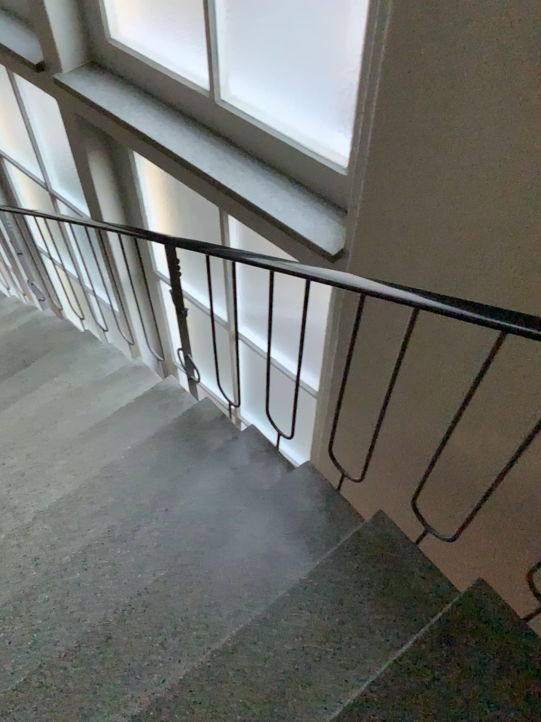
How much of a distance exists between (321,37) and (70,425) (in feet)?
6.64

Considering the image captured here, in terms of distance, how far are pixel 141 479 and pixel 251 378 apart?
3.23 feet

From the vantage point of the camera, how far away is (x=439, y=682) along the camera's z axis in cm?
131

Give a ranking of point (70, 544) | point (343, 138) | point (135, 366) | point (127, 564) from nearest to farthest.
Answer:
point (343, 138)
point (127, 564)
point (70, 544)
point (135, 366)

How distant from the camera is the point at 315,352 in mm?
2586

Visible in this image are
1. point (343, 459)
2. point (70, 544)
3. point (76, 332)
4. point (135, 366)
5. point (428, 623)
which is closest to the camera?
point (428, 623)

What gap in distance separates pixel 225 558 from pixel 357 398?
74cm

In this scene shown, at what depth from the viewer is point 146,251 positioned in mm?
3150

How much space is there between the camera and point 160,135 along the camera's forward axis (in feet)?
7.36

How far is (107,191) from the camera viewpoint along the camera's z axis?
3.03m

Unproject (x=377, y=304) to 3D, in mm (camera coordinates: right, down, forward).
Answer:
(333, -151, 1842)

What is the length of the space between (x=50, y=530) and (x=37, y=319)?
2.38 meters

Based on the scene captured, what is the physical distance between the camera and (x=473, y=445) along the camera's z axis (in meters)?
1.87

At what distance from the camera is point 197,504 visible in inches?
82.1

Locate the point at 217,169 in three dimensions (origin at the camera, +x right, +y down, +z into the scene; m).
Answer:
(-0.19, -0.65, 2.12)

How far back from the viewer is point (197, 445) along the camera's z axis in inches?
95.2

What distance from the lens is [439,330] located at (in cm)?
164

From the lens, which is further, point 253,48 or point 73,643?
point 253,48

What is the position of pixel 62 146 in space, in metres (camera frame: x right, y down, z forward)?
(-1.11, -1.10, 3.19)

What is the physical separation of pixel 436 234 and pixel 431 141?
0.24 m

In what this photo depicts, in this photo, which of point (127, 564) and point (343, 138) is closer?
point (343, 138)

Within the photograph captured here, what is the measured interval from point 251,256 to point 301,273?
22 centimetres

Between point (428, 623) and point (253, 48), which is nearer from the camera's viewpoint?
point (428, 623)
